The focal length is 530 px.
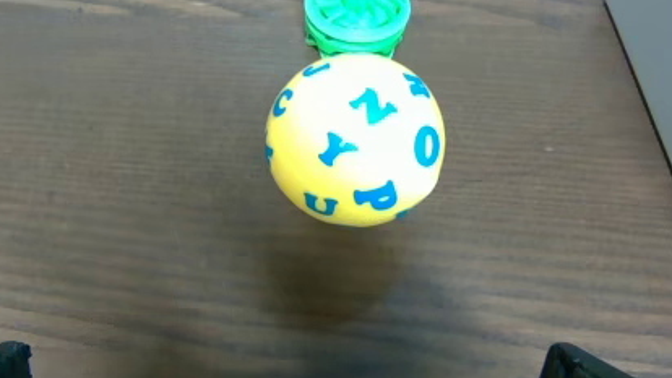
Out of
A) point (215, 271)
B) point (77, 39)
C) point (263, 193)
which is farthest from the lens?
point (77, 39)

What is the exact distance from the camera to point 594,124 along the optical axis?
0.260 metres

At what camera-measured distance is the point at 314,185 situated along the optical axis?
0.581 ft

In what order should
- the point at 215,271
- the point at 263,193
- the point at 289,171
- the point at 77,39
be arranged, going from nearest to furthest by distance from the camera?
the point at 289,171 < the point at 215,271 < the point at 263,193 < the point at 77,39

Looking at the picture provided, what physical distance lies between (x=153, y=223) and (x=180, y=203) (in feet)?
0.046

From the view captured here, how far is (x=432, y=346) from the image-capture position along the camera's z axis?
0.642 ft

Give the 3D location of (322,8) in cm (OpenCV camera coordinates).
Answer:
(-0.7, -8.7, 25.5)

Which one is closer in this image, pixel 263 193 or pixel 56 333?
pixel 56 333

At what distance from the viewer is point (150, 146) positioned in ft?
0.756

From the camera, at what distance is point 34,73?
247 mm

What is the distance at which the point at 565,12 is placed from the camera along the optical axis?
302mm

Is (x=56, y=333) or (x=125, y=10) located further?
(x=125, y=10)

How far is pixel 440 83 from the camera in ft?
0.871

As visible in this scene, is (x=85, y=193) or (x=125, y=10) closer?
(x=85, y=193)

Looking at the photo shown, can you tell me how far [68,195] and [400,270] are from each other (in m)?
0.141

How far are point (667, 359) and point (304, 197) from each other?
0.143 meters

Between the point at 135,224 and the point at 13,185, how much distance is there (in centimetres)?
5.9

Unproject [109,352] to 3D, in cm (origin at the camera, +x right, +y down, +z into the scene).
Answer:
(-8.2, 5.9, 18.2)

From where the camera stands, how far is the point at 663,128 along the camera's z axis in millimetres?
252

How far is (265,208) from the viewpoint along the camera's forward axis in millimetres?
220

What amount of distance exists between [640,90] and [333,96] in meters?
0.180

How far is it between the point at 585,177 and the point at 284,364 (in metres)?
0.153

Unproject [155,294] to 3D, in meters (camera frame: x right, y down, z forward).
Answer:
(-0.069, 0.040, 0.195)
